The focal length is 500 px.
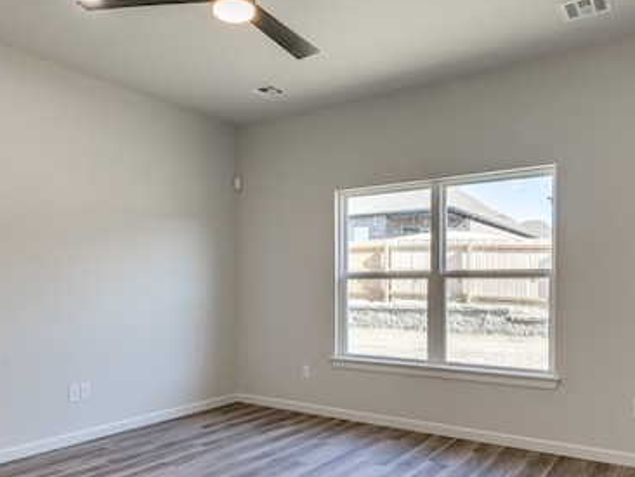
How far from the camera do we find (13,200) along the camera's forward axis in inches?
152

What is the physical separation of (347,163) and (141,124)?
6.01ft

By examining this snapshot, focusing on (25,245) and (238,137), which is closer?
(25,245)

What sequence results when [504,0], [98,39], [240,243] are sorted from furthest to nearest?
[240,243] → [98,39] → [504,0]

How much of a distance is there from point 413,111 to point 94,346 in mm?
3264

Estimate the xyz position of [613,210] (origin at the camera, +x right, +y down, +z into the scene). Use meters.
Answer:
(2.03, -0.19, 3.24)

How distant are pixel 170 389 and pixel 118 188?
185cm

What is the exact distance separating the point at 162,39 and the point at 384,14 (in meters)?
1.52

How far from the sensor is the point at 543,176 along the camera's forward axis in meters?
3.63

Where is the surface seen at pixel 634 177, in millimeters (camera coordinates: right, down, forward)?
(2132, -402, 3181)

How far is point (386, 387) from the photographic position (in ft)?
13.9

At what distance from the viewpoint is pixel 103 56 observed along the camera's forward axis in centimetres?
401

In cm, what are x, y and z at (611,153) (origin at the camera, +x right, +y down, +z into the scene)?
(202, -58, 329)

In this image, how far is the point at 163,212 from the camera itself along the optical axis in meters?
4.81

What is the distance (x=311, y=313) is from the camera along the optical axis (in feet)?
15.8

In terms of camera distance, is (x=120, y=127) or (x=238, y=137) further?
(x=238, y=137)

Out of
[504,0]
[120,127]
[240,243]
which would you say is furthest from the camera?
[240,243]

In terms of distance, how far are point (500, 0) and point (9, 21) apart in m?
3.06

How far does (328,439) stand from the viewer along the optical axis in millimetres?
3831

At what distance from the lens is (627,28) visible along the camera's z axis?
126 inches

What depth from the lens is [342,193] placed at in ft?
15.7

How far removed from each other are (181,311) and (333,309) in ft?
4.76

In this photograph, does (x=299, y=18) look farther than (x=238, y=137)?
No
